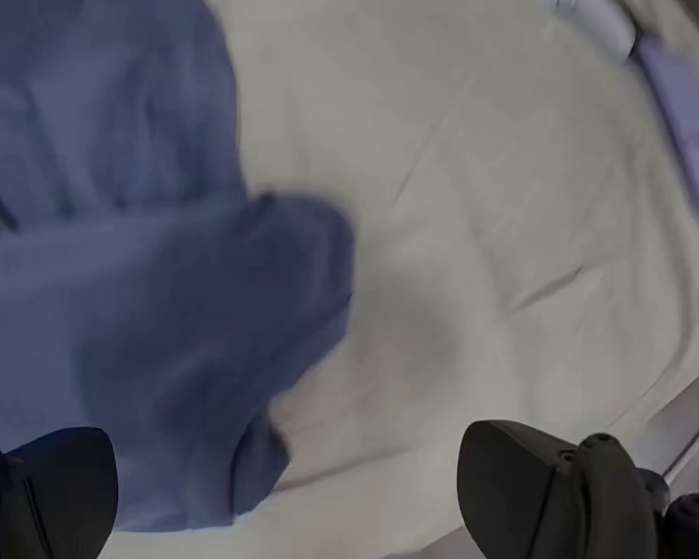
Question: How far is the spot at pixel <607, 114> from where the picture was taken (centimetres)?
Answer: 24.6

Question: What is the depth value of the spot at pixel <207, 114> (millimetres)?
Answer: 190

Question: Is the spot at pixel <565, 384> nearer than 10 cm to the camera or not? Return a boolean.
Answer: false

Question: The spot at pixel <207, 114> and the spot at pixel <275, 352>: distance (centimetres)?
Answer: 13.0

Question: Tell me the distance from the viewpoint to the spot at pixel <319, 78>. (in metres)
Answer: 0.209

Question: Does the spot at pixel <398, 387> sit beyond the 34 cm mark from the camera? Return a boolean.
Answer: false

